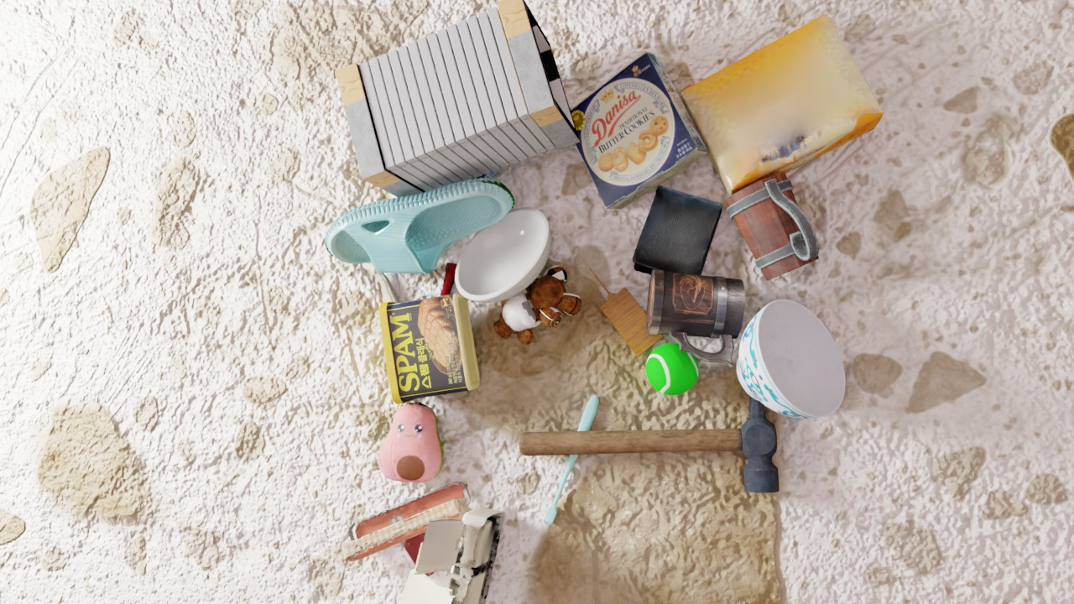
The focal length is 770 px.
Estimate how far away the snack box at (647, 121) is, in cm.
98.1
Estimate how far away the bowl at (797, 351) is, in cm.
91.7
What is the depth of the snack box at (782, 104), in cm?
94.6
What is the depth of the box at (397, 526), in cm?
103.8
